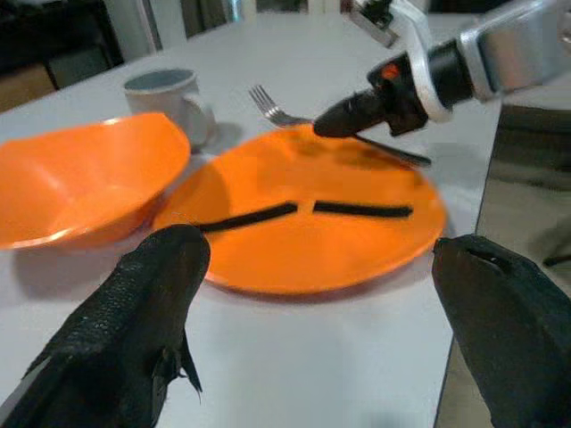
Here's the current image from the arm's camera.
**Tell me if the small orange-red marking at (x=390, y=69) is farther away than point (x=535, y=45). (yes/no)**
yes

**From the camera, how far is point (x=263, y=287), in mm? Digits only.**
232

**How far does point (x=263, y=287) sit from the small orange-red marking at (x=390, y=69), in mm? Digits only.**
180

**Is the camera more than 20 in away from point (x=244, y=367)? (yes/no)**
no

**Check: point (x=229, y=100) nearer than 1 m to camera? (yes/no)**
yes

